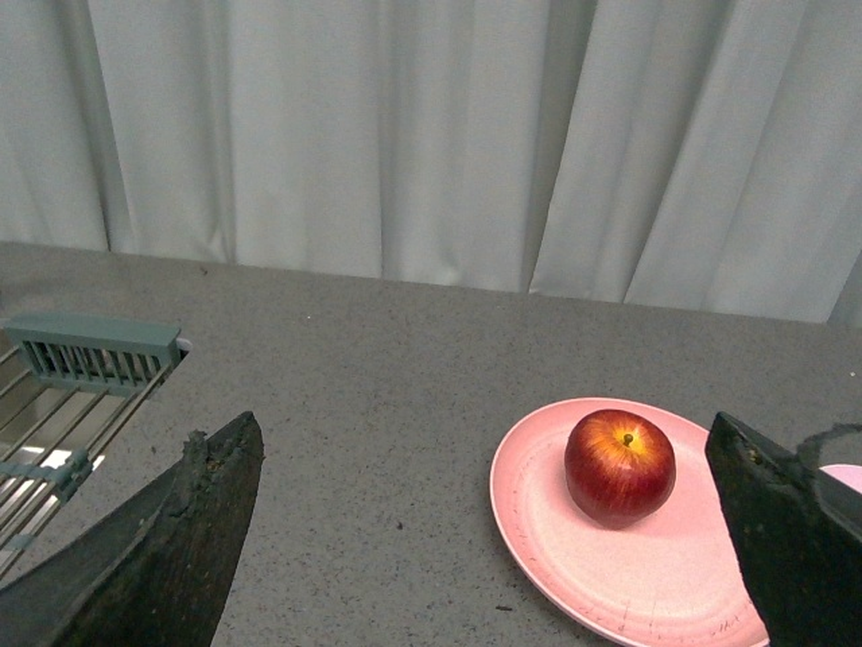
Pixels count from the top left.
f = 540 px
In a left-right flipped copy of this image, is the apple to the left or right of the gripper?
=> left
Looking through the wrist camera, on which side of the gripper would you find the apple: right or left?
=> right
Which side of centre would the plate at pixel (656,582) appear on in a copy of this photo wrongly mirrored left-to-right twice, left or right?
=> right
